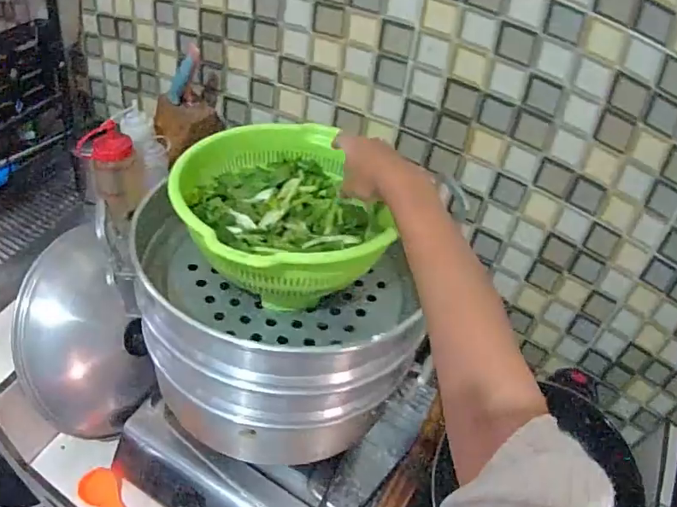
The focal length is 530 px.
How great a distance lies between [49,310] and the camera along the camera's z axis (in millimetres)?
625

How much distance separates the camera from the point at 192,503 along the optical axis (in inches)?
25.09

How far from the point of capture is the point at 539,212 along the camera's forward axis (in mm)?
705

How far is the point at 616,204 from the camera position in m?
0.637

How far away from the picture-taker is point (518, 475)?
0.774 feet

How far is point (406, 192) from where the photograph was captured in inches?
16.33

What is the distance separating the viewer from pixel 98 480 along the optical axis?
0.689 metres
